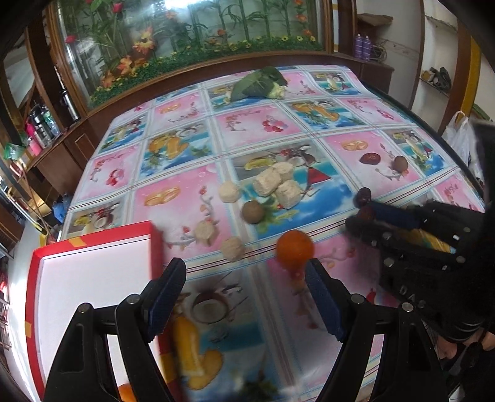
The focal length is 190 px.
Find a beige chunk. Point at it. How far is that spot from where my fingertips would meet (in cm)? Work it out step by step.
Where the fingertips would meet: pixel (245, 259), depth ≈ 13.1 cm
Beige chunk: pixel (265, 183), depth ≈ 19.4 cm
Forward = object depth − fingertip depth = 19.4 − 13.1 = 6.3 cm
Right of the fingertips ≈ 2.1 cm
Down from the fingertips ≈ -6.1 cm
Distance = √(forward² + right² + down²) = √(6.3² + 2.1² + (-6.1)²) = 9.0 cm
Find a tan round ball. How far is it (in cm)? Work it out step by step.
Location: (253, 212)
Edges: (245, 203), (259, 221)
Size in pixels = √((259 − 245)² + (221 − 203)²) = 23 px
True size ≈ 2.2 cm
Depth = focal length × true size ÷ size in pixels = 190 × 2.2 ÷ 23 = 18.2 cm
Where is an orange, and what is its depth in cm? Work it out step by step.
Location: (294, 249)
Edges: (281, 265), (306, 234)
Size in pixels = √((306 − 281)² + (265 − 234)²) = 40 px
True size ≈ 3.1 cm
Depth = focal length × true size ÷ size in pixels = 190 × 3.1 ÷ 40 = 14.7 cm
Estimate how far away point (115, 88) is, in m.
0.830
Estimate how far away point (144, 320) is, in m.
0.063
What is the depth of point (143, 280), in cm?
16.0
